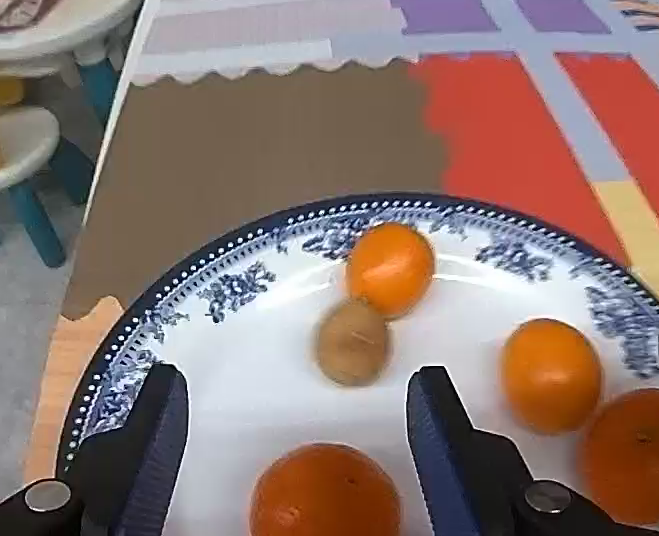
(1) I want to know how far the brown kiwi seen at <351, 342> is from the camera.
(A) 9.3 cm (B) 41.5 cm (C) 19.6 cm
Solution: C
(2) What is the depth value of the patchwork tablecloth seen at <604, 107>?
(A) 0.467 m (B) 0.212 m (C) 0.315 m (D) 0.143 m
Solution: C
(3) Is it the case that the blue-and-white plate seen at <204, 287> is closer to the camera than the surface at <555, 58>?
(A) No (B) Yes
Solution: B
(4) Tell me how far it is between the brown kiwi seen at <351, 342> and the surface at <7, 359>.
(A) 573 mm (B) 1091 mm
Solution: B
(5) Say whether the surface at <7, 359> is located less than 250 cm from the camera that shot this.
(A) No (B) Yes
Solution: B
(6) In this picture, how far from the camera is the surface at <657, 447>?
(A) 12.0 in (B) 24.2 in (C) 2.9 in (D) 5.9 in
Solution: D
